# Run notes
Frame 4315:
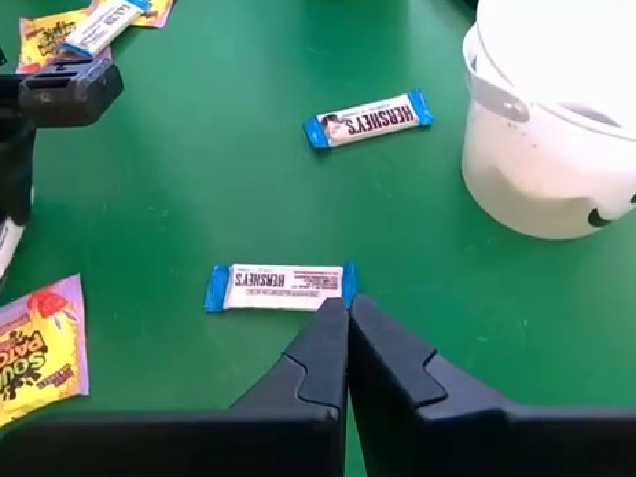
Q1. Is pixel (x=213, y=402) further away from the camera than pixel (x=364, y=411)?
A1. Yep

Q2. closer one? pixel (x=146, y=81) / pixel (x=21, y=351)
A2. pixel (x=21, y=351)

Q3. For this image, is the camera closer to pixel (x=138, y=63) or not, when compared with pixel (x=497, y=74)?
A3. Nope

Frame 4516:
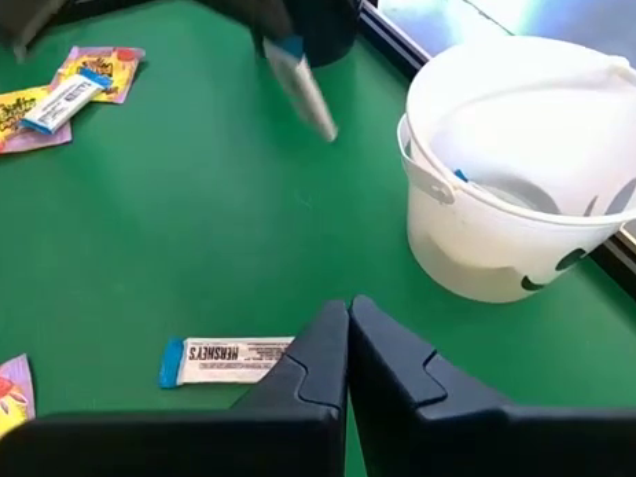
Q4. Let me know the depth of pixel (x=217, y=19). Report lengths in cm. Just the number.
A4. 51.1

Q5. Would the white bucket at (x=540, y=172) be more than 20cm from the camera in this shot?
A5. Yep

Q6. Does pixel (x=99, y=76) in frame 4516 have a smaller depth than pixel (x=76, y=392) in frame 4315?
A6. Nope

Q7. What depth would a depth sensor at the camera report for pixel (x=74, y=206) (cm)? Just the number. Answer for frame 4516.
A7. 35.2

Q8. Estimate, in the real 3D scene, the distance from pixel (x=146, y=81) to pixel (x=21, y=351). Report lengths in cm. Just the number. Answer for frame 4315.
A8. 23.5

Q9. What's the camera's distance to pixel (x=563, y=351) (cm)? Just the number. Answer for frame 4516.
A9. 28.5

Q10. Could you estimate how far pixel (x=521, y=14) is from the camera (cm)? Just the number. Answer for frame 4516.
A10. 212.9

